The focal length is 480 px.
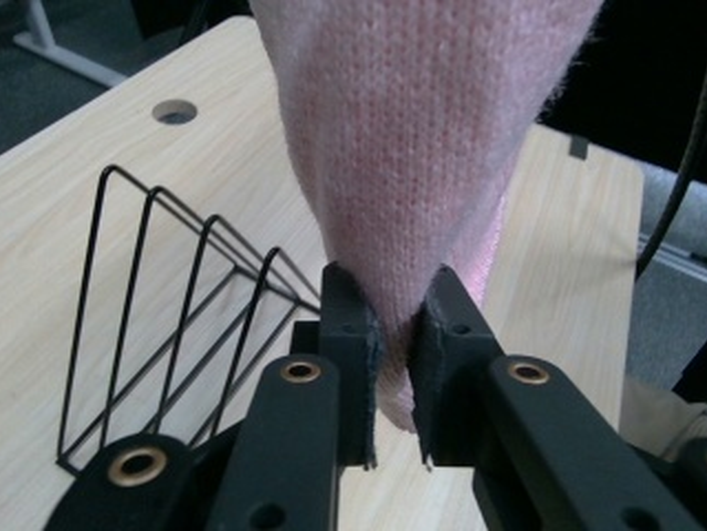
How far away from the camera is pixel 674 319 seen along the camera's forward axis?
4.305 ft

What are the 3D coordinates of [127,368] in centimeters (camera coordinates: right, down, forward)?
(-16.6, 7.5, 34.5)

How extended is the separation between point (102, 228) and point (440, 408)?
0.418 meters

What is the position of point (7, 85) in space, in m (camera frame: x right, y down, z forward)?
(-1.137, -0.592, 1.539)

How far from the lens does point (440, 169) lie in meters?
0.076

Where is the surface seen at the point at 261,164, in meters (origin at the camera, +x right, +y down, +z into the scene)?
(-0.097, -0.106, 0.502)

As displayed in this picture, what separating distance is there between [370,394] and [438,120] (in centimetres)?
4.7

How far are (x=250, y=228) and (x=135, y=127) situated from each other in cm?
19.3

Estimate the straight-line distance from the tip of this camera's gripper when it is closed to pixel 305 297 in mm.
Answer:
298

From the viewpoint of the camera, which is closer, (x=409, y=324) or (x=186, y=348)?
(x=409, y=324)

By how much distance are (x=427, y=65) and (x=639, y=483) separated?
5.7cm

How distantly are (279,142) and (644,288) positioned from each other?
1.250 meters

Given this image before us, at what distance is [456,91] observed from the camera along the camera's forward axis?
0.068 m

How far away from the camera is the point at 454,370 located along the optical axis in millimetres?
80

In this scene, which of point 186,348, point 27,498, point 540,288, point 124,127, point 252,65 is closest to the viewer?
point 27,498

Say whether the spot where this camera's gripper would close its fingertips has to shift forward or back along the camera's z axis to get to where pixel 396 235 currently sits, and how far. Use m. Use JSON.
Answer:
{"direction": "back", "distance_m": 0.029}

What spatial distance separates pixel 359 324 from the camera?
8.3cm

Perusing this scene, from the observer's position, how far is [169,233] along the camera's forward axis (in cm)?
42.9

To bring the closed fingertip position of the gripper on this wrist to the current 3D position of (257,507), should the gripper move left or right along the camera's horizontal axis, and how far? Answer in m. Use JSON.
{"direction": "left", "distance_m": 0.017}

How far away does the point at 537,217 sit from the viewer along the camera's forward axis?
1.691 ft

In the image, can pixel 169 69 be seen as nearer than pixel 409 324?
No

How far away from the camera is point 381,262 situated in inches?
3.49

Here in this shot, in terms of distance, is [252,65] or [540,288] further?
[252,65]

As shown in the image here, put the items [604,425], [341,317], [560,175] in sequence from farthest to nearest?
[560,175]
[341,317]
[604,425]

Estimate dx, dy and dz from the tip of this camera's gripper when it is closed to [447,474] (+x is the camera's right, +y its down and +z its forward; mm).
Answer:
(58, 138, 220)

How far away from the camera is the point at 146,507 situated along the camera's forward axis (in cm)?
5.0

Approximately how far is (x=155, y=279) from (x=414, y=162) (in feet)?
1.202
